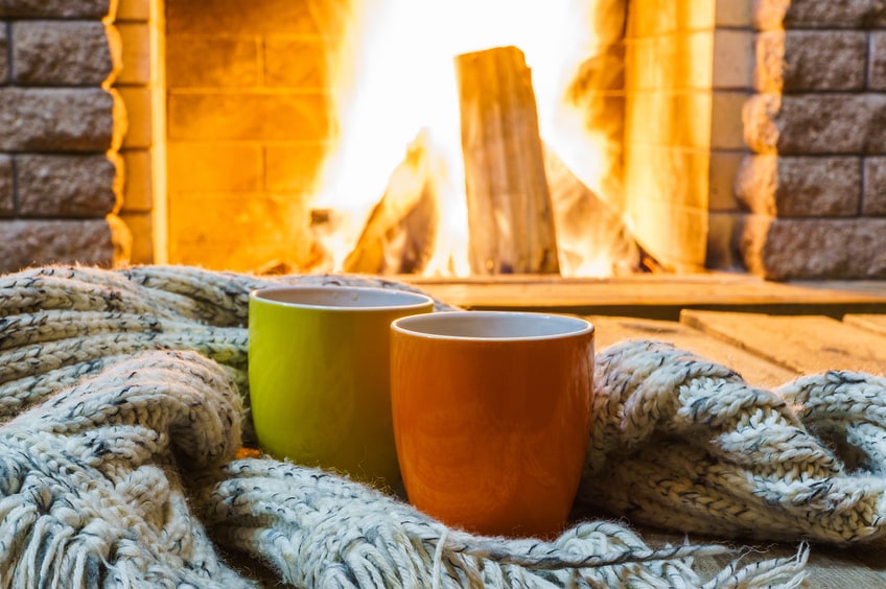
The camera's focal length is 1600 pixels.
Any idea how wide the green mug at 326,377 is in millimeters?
About 87 millimeters.

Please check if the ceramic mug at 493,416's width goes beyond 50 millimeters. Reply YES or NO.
YES

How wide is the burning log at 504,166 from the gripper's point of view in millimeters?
Best guess: 105 millimeters.

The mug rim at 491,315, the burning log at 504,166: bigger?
Probably the burning log.

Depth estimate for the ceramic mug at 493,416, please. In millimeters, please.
The camera is 674 millimeters from the ceramic mug at 493,416.

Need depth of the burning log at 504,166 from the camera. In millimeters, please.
It's roughly 2154 millimeters from the lens.

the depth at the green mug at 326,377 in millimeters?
About 739 millimeters from the camera.

